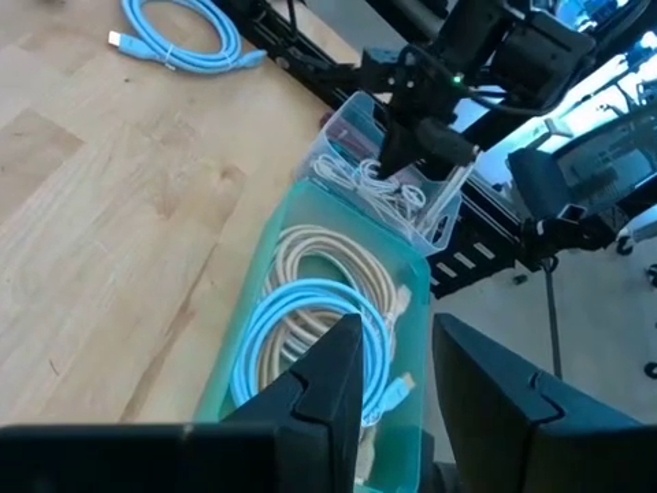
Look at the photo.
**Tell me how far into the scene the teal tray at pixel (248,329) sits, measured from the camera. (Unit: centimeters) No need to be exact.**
35 centimeters.

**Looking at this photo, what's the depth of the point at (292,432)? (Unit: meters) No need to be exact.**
0.04 meters.

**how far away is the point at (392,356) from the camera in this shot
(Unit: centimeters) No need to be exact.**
44 centimeters.

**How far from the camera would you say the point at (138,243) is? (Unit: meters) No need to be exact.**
0.39 meters.

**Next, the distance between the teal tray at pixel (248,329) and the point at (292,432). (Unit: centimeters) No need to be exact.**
31 centimeters.

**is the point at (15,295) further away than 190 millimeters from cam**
Yes.

